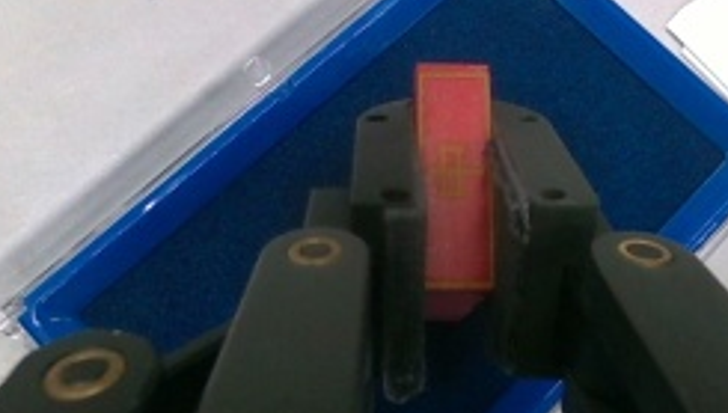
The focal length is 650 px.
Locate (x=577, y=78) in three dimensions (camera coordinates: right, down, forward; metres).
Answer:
(0.045, -0.027, 0.134)

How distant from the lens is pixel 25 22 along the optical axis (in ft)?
0.51

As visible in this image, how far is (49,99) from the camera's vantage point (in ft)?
0.49

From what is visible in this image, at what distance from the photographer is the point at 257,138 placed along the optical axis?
0.427ft

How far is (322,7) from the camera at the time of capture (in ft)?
0.51

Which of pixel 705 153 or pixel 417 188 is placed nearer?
pixel 417 188

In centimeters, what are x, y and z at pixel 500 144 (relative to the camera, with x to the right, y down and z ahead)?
(2.2, -1.0, 10.0)

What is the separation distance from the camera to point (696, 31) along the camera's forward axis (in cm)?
15.2

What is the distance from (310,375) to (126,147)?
10.2 cm

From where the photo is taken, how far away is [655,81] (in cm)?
13.3

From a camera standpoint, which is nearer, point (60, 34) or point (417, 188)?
point (417, 188)

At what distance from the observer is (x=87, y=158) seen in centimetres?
14.6

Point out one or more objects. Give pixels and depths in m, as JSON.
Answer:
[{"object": "blue-rimmed case", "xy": [723, 144], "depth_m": 0.130}, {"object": "small red block", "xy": [456, 138], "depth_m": 0.106}]

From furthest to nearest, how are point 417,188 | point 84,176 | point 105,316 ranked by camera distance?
point 84,176 > point 105,316 > point 417,188

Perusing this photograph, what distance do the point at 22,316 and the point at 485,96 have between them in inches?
3.64

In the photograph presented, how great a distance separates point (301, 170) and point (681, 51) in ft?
0.31

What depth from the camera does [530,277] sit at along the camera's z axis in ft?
0.28
